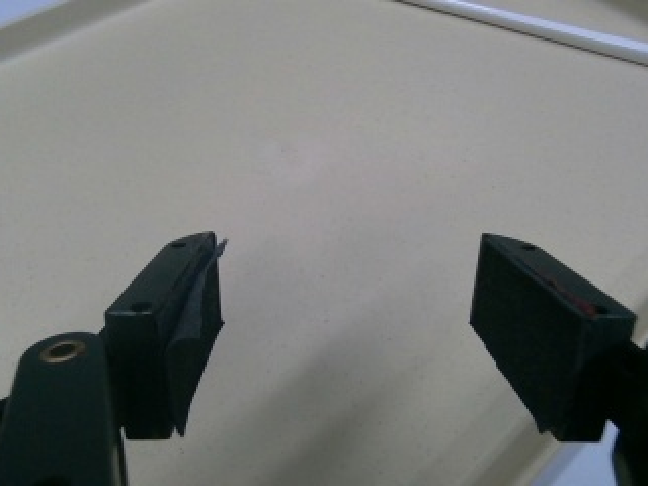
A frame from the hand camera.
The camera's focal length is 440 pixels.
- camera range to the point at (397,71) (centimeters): 26.9
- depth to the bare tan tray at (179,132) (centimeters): 24.2
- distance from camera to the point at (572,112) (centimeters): 25.0
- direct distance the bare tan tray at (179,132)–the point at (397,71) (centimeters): 13.6
